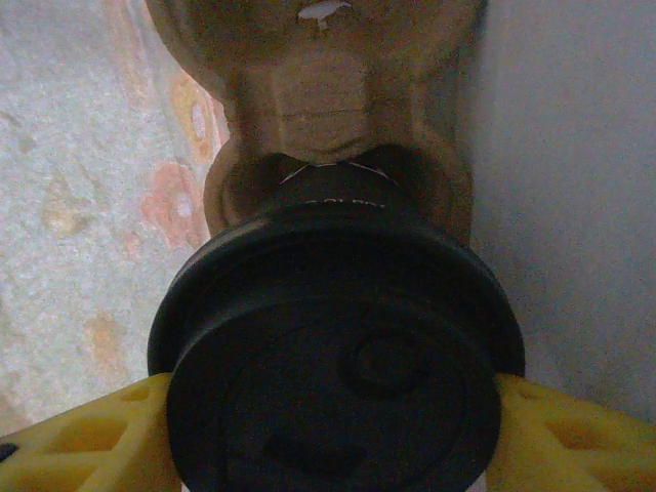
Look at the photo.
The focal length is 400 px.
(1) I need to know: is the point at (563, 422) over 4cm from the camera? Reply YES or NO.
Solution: YES
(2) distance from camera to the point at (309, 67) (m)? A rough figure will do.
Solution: 0.13m
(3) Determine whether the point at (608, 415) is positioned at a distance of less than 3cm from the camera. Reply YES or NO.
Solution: NO
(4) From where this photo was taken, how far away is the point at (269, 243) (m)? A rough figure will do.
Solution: 0.07m
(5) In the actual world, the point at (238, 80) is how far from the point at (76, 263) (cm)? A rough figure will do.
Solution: 12cm
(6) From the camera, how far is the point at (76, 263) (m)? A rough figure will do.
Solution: 0.19m
